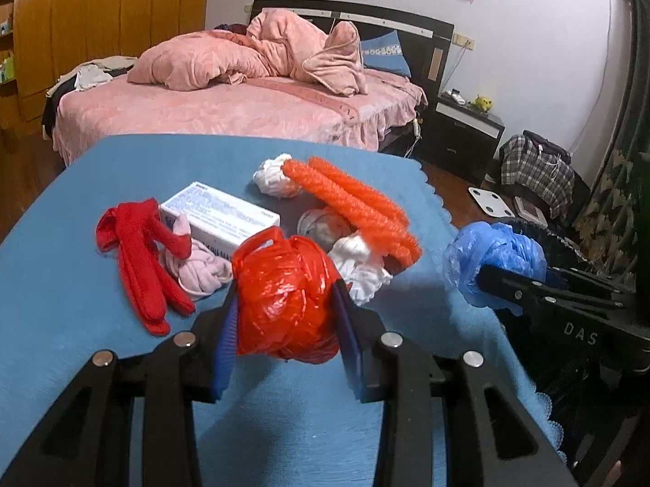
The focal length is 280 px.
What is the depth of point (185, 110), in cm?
69.3
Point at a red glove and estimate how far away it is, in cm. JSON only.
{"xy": [131, 226], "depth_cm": 20.6}
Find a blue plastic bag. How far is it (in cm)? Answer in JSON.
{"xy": [480, 244], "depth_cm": 15.0}
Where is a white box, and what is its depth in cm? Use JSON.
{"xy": [222, 220], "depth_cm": 24.0}
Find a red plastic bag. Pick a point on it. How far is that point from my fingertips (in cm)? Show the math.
Where the fingertips would meet: pixel (288, 293), depth: about 13.1 cm
Red plastic bag: pixel (285, 279), depth: about 10.8 cm
Forward = object depth - fingertip depth = 10.8 - 13.1 = -2.3 cm
Right of the fingertips: about -0.1 cm
Down from the fingertips: about -1.2 cm
Straight-line distance = sqrt(forward^2 + right^2 + down^2) = sqrt((-2.3)^2 + (-0.1)^2 + (-1.2)^2) = 2.6 cm
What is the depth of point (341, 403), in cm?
15.5
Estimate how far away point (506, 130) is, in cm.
153.2
